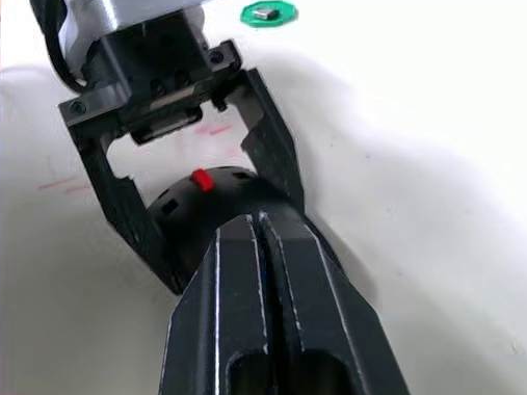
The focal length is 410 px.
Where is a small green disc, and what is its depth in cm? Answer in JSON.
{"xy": [265, 12], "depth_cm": 33.8}
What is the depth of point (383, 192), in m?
0.193
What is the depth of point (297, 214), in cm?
16.7
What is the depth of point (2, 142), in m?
0.274
